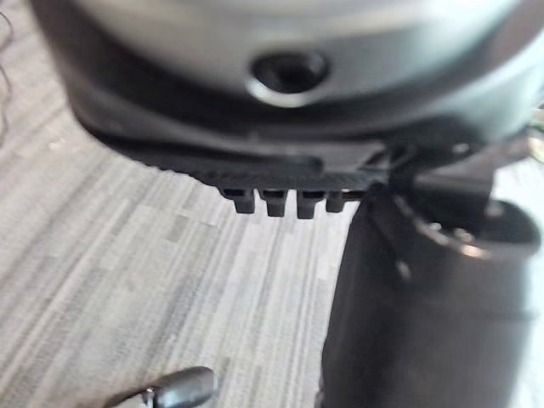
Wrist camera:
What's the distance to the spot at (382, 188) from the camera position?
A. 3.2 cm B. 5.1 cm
B
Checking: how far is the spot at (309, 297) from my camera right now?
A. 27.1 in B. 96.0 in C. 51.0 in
A
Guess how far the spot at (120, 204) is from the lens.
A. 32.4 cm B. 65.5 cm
B
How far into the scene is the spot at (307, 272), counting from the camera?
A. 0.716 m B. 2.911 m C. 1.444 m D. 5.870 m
A
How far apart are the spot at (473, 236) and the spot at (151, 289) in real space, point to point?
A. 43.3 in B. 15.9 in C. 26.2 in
C
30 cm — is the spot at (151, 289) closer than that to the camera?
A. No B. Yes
A
